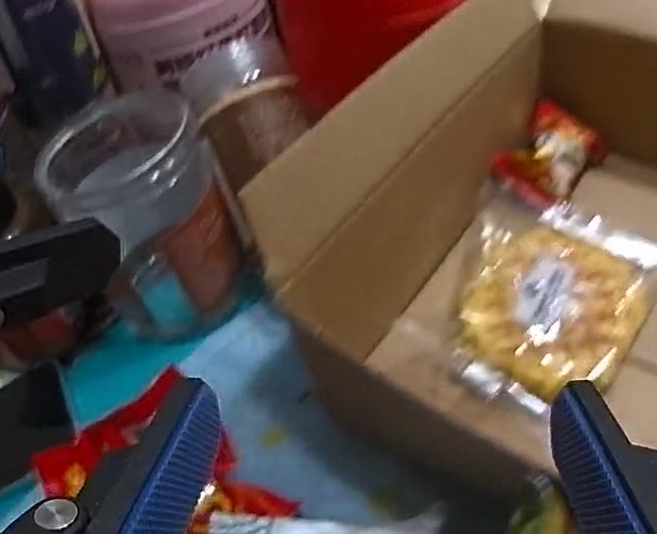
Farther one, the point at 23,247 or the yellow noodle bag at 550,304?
the yellow noodle bag at 550,304

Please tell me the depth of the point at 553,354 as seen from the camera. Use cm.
24.9 centimetres

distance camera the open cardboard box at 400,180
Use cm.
26.4 centimetres

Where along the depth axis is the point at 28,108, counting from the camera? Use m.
0.287 metres

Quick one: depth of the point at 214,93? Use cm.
29.4 centimetres

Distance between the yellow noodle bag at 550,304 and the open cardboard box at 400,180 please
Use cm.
8.6 centimetres

